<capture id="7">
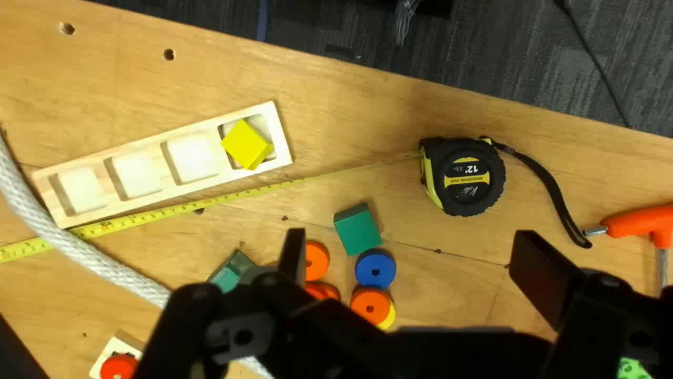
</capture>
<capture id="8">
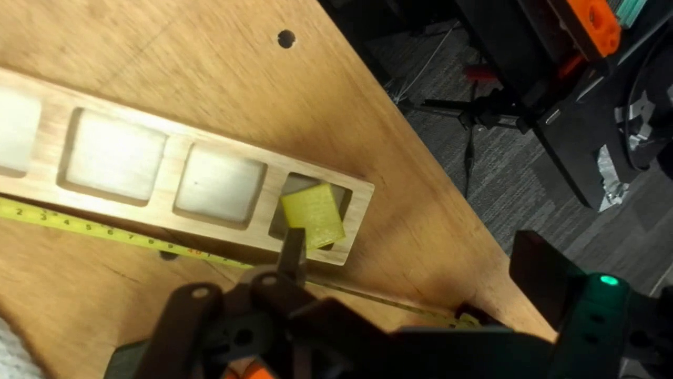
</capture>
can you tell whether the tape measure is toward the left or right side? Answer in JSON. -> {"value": "left"}
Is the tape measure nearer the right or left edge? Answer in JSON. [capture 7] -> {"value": "right"}
